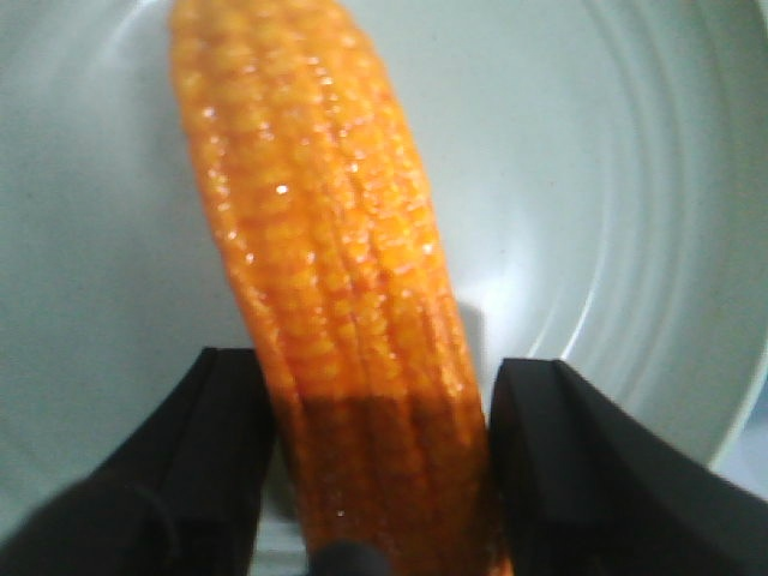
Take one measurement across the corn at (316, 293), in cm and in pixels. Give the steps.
Actual span ≈ 3.5 cm
Opposite edges: (243, 313), (444, 260)
Apparent span = √((444 − 243)² + (313 − 260)²) = 208 px
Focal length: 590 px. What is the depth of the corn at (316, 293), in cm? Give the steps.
Distance = focal length × actual span ÷ apparent span = 590 × 3.5 ÷ 208 = 9.9 cm
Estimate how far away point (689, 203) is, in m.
0.133
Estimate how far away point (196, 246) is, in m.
0.125
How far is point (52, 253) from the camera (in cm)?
11.9
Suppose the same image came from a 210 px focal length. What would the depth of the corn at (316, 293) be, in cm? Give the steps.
Distance = focal length × actual span ÷ apparent span = 210 × 3.5 ÷ 208 = 3.5 cm
